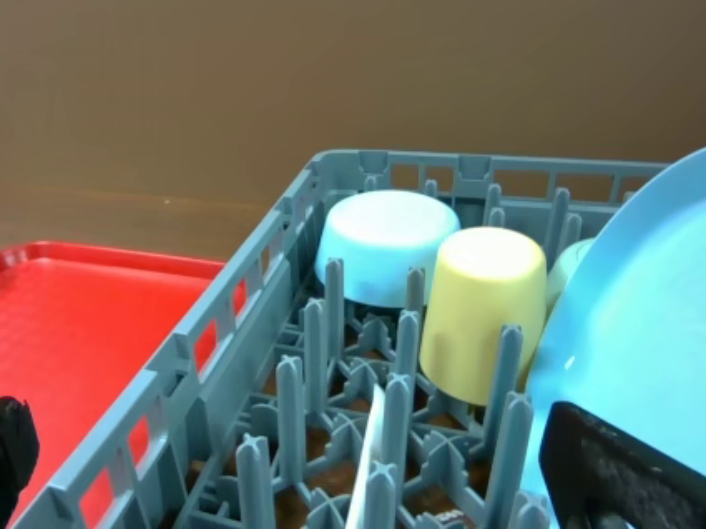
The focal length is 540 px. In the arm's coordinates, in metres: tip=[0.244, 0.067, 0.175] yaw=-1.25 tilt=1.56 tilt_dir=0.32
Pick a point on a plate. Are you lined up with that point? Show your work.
Plate: pixel (678, 351)
Where the gripper would land, going straight down: below the image
Gap right in the image ≈ 0.164 m
Gap up in the image ≈ 0.114 m
Image right, in the arm's axes = (cos(yaw), sin(yaw)) = (cos(-1.25), sin(-1.25)) = (0.315, -0.949)
Image up, in the arm's axes = (-sin(yaw), cos(yaw)) = (0.949, 0.315)
Move = gap right × image right + gap up × image up = 0.164 × (0.315, -0.949) + 0.114 × (0.949, 0.315) = (0.160, -0.120) m
Goal = tip + move = (0.244, 0.067) + (0.160, -0.120) = (0.404, -0.053) m
Length of the move = √(0.160² + (-0.120)²) = 0.200 m
Lined up (within 0.02 m)? 0.200 ≥ 0.02, so no
